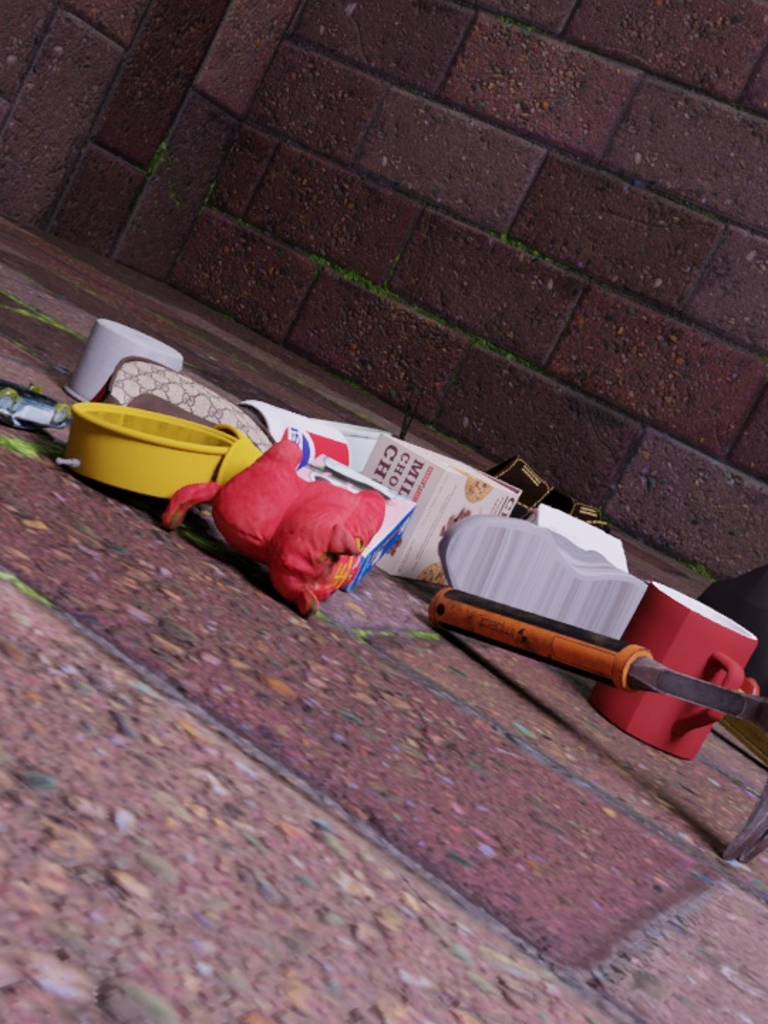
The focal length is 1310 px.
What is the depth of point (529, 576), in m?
1.024
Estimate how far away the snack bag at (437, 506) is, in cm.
113.2
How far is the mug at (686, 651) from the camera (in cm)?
91.5
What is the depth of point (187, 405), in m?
0.963
